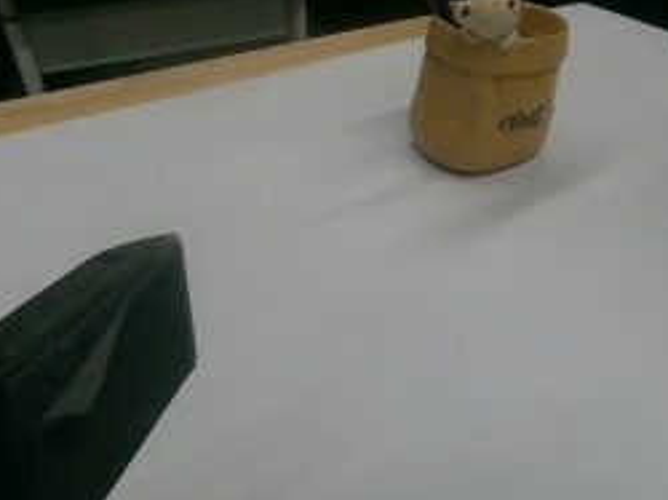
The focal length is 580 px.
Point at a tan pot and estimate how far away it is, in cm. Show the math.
Pixel: (482, 110)
Opposite edges: (420, 72), (554, 100)
Size in the image = sqrt((554 - 420)^2 + (100 - 72)^2) = 137 px
Actual size: about 7.5 cm
Distance = focal length * actual size / size in the image = 580 * 7.5 / 137 = 31.8 cm
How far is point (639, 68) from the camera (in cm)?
48.4
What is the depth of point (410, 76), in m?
0.440
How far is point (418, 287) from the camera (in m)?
0.253
